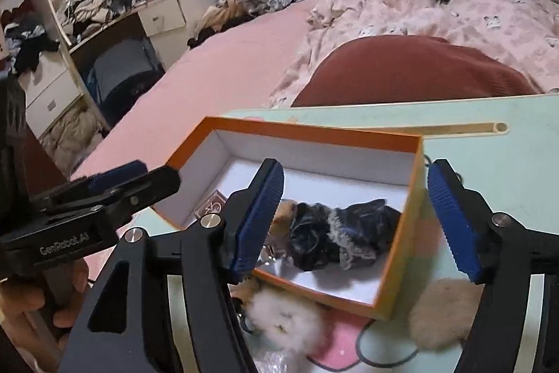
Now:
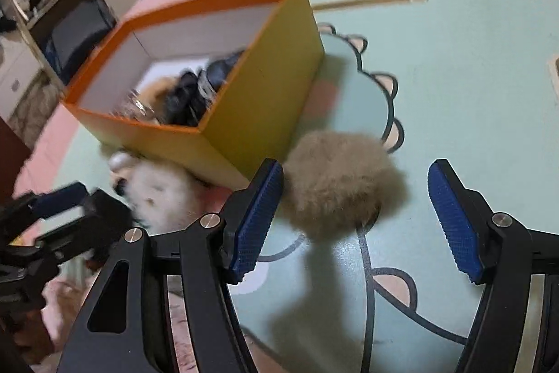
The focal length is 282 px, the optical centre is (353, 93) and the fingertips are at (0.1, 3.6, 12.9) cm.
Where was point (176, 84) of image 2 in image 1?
[294, 215]
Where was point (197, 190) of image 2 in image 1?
[322, 316]
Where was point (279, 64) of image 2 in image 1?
[410, 220]
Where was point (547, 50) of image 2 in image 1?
out of view
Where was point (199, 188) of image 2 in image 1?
[323, 313]
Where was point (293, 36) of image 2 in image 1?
[416, 189]
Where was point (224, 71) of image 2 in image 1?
[363, 228]
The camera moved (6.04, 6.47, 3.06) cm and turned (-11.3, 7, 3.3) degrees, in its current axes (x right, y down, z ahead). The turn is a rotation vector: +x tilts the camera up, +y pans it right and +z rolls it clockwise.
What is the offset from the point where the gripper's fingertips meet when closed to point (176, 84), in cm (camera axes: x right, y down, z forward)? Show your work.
In image 1: (294, 215)
Lens distortion: too large to triangulate
Depth by eye ≈ 16.7 cm
Right of the camera ≈ -12.2 cm
Down from the camera ≈ -0.7 cm
From the fingertips = (right, down, depth) - fingertips = (-12.2, -0.7, 16.7) - (0.1, 3.6, 12.9) = (-12.3, -4.3, 3.8) cm
Between the fingers? no
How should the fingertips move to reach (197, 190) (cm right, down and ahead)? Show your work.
In image 1: (322, 316)
Lens distortion: too large to triangulate
Depth by eye ≈ 14.4 cm
Right of the camera ≈ -9.4 cm
Down from the camera ≈ 5.8 cm
From the fingertips = (right, down, depth) - fingertips = (-9.4, 5.8, 14.4) - (0.1, 3.6, 12.9) = (-9.5, 2.2, 1.5) cm
Between the fingers? no
